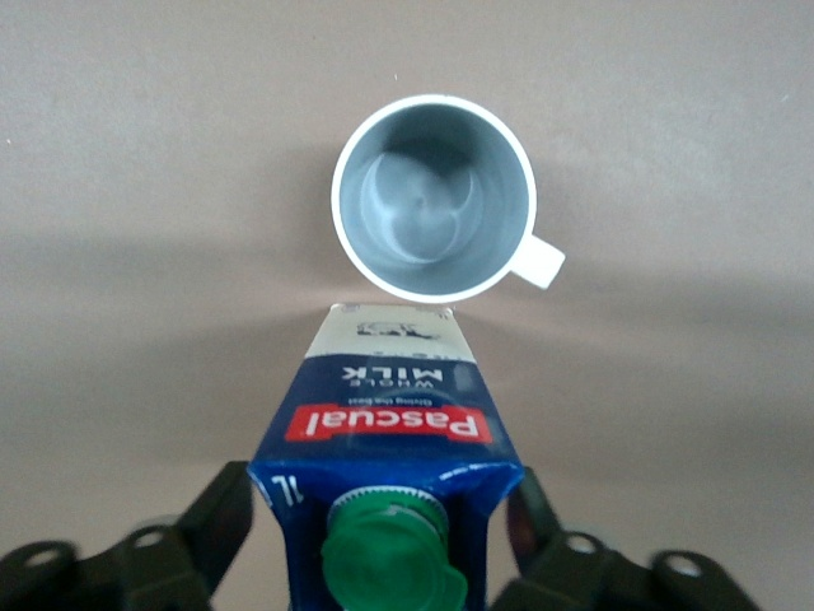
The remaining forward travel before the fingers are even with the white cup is 12.9 centimetres.
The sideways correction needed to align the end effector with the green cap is 0.5 centimetres right.
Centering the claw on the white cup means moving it 2.3 centimetres right and 12.0 centimetres up.
